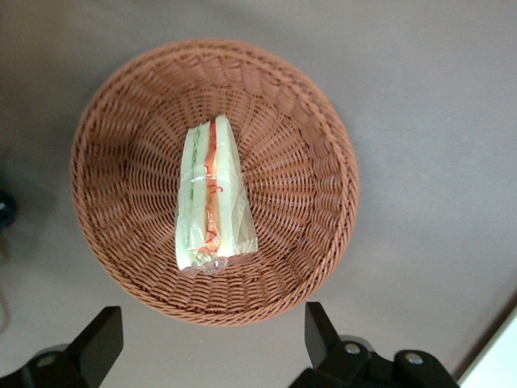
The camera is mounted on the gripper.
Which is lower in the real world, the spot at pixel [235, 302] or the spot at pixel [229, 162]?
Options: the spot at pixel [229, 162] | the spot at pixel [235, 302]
the spot at pixel [235, 302]
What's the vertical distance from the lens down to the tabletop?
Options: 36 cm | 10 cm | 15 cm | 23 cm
36 cm
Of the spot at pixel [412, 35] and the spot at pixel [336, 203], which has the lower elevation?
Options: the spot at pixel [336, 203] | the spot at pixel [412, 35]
the spot at pixel [412, 35]
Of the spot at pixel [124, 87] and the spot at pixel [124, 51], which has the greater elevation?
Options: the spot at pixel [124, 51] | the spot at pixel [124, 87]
the spot at pixel [124, 87]
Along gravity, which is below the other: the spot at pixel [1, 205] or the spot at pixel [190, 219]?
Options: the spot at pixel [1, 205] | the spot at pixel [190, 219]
the spot at pixel [1, 205]
